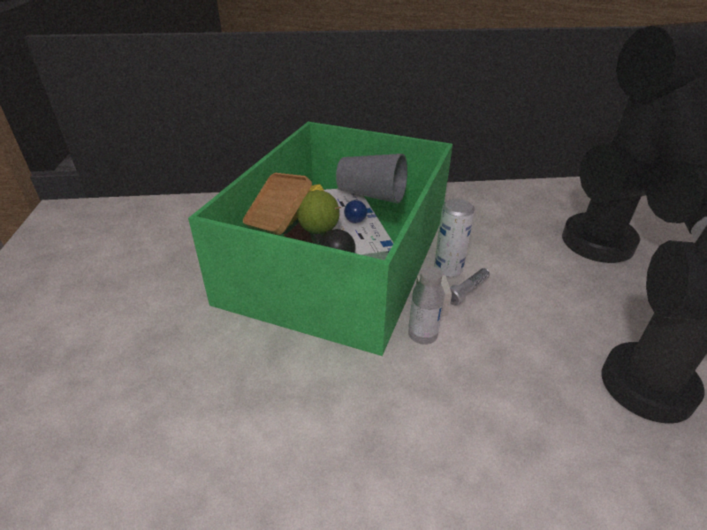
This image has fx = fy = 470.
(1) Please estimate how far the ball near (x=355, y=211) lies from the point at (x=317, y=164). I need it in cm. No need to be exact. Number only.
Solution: 28
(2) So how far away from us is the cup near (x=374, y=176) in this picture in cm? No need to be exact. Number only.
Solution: 80
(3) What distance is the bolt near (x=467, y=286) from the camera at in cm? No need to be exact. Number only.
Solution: 78
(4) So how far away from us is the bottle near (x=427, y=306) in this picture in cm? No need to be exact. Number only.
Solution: 67
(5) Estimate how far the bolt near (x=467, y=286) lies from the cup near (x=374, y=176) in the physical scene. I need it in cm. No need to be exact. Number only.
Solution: 24
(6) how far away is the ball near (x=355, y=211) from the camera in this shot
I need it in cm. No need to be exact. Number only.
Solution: 78
